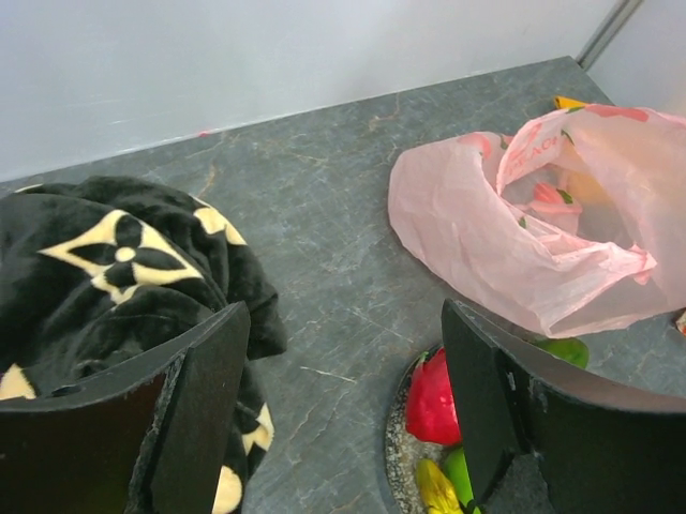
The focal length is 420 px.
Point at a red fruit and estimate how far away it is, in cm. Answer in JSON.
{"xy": [430, 411], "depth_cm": 41.1}
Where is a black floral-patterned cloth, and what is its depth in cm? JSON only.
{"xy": [115, 265], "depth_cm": 42.8}
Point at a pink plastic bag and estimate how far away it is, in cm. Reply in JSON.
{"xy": [596, 170], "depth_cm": 55.2}
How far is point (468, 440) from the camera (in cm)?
11.7
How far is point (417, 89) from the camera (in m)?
0.73
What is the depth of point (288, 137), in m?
0.64
